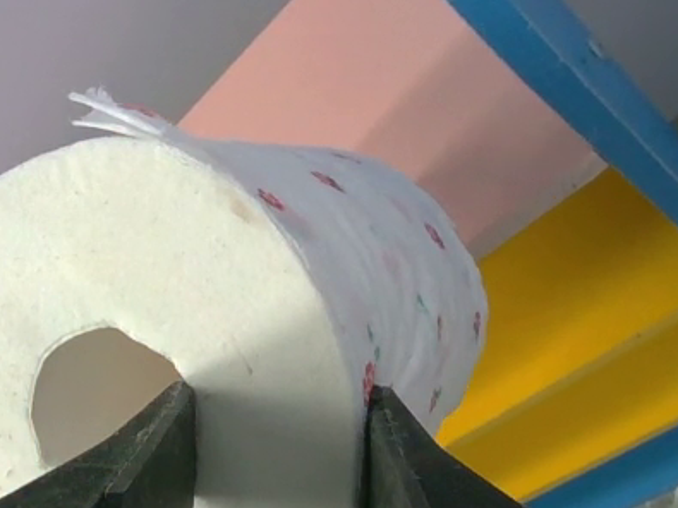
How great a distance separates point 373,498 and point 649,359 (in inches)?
15.95

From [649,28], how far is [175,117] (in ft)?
1.243

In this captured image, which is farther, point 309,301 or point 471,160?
point 471,160

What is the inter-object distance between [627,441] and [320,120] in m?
0.285

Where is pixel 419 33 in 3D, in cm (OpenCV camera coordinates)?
(3.3, -9.2, 32.2)

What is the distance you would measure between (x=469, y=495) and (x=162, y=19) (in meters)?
0.446

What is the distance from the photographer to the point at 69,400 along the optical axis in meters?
0.154

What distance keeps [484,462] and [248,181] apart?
0.441 m

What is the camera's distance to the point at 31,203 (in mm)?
141

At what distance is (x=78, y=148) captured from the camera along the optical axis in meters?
0.136

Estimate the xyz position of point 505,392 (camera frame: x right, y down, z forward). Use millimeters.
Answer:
(85, 71, 383)

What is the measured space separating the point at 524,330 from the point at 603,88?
0.563 feet

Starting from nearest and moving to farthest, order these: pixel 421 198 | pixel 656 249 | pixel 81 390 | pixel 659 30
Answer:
pixel 81 390 < pixel 421 198 < pixel 656 249 < pixel 659 30

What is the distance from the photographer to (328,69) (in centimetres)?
35.9

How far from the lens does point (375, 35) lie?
343mm

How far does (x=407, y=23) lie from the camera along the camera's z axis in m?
0.329

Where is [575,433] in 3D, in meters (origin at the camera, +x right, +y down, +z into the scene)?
(0.155, 0.118, 0.488)

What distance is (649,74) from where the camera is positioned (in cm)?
64.7

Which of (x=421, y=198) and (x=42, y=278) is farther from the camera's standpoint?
(x=421, y=198)

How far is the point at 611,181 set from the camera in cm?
38.0

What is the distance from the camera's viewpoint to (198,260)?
0.132 meters

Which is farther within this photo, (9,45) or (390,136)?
(9,45)

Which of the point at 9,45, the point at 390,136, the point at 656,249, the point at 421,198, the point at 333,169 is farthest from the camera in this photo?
the point at 9,45
